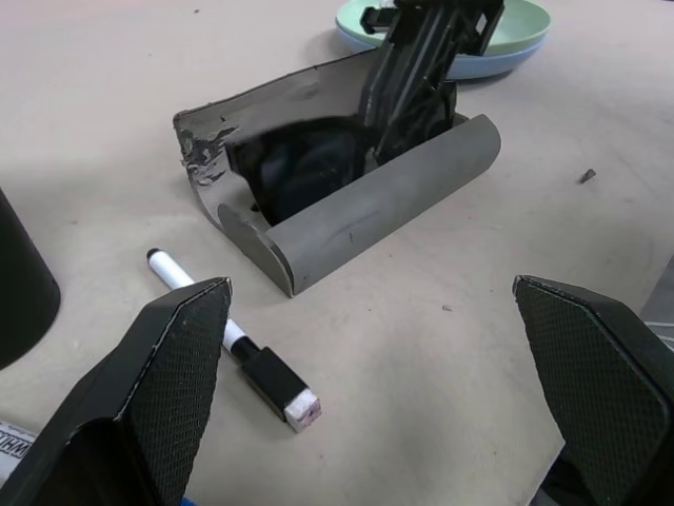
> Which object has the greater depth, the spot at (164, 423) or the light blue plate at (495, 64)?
the light blue plate at (495, 64)
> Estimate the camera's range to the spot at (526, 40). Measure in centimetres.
32.6 centimetres
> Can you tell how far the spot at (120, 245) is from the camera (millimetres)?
211 millimetres
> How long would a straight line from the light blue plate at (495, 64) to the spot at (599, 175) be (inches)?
5.3 inches
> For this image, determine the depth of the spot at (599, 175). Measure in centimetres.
25.9 centimetres
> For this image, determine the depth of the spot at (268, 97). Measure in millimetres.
223 millimetres
